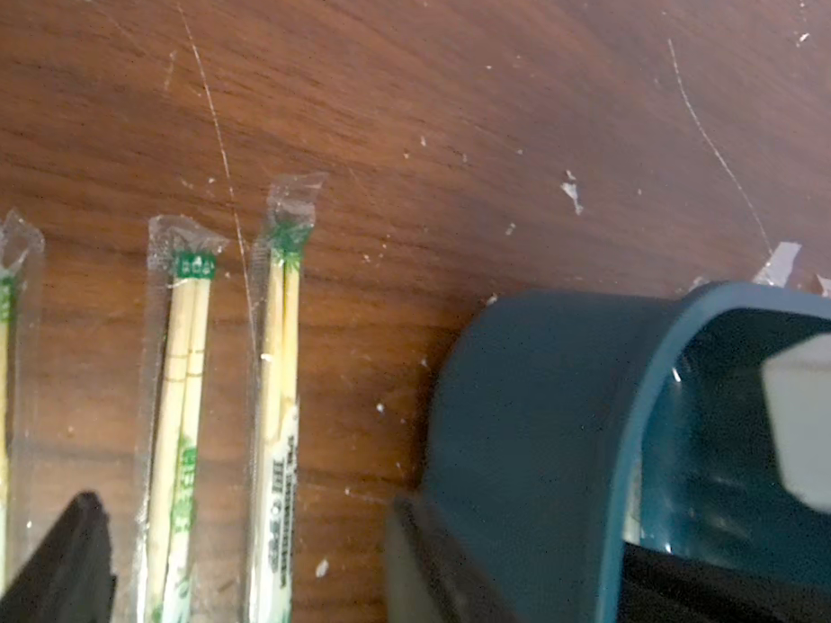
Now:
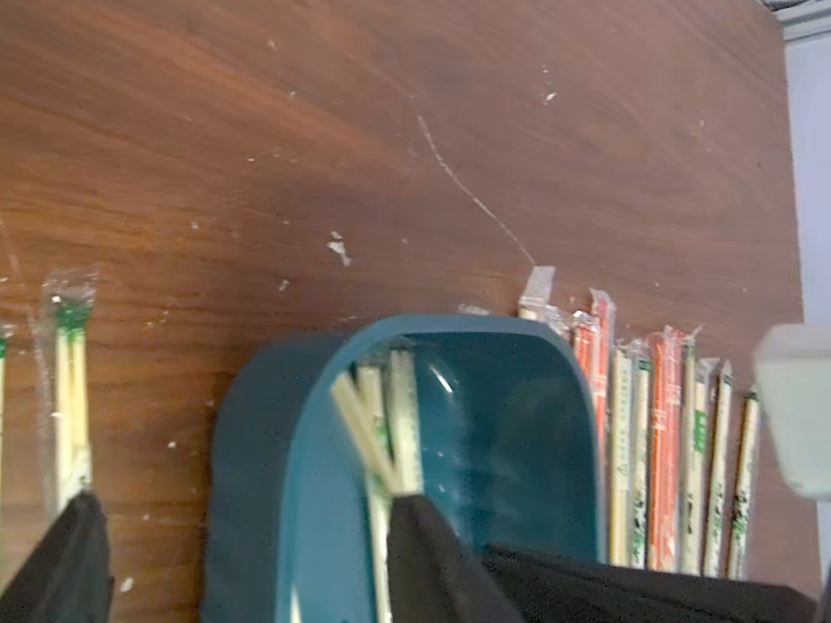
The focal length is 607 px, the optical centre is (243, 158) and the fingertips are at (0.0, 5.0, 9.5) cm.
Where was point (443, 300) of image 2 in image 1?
[674, 270]
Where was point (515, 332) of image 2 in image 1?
[830, 318]
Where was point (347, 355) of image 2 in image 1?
[688, 326]
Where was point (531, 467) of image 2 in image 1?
[758, 478]
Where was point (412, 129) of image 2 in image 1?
[660, 54]
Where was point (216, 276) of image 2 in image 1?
[440, 208]
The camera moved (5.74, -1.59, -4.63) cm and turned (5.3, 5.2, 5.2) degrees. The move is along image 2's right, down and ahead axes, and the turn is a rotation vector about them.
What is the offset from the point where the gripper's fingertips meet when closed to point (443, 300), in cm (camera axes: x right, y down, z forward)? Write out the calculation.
In image 1: (674, 270)
Lens distortion: small
With the camera's turn undone = (674, 270) rotated by (-5.3, -5.2, -5.2) degrees = (613, 285)
Shift in x = 613 - 443 = 170 px
Pixels from centre = 613 - 243 = 370 px
Depth = (focal length * move right - pixels from centre * move ahead) / shift = (607 * 5.74 - 370 * (-4.63)) / 170 = (3484.18 - (-1713.1)) / 170 = 5197.28 / 170 = 30.6 cm
Right of the camera ~ 10.1 cm
Down from the camera ~ 6.6 cm
From the fingertips = (right, down, depth) - fingertips = (10.1, 6.6, 30.6) - (0.0, 5.0, 9.5) = (10.1, 1.6, 21.1) cm
If I closed now, would that point be between the fingertips? no
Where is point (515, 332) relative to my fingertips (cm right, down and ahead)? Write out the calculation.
In image 1: (830, 318)
Lens distortion: small
With the camera's turn undone = (830, 318) rotated by (-5.3, -5.2, -5.2) degrees = (757, 315)
Shift in x = 757 - 515 = 242 px
Pixels from centre = 757 - 243 = 514 px
Depth = (focal length * move right - pixels from centre * move ahead) / shift = (607 * 5.74 - 514 * (-4.63)) / 242 = (3484.18 - (-2379.82)) / 242 = 5864 / 242 = 24.2 cm
Right of the camera ~ 10.8 cm
Down from the camera ~ 6.4 cm
From the fingertips = (right, down, depth) - fingertips = (10.8, 6.4, 24.2) - (0.0, 5.0, 9.5) = (10.8, 1.4, 14.7) cm
If I closed now, would that point be between the fingertips? no
